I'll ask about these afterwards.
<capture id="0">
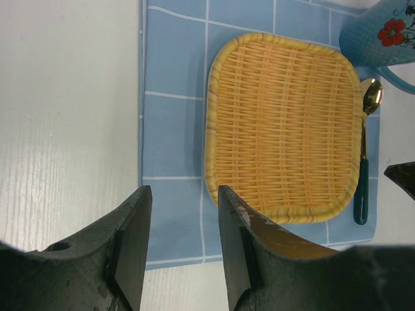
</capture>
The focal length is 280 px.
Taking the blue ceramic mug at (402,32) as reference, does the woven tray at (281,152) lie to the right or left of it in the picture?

left

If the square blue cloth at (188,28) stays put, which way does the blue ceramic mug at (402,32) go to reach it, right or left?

left

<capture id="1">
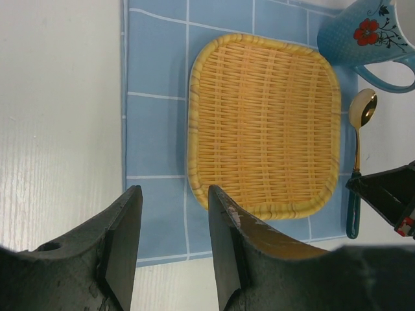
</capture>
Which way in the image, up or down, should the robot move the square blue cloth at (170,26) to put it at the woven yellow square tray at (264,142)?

down

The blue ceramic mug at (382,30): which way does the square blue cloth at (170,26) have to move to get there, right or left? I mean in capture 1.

right

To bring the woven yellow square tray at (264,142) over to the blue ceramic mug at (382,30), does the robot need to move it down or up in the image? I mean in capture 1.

up

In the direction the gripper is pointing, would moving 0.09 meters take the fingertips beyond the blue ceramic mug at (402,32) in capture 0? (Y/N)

N

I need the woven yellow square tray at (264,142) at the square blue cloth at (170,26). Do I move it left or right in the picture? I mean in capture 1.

left

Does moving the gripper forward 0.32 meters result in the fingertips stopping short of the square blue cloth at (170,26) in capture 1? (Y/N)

N

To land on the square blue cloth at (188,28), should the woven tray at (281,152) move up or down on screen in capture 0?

up

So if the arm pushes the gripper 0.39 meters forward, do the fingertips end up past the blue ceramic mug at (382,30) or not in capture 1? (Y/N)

Y

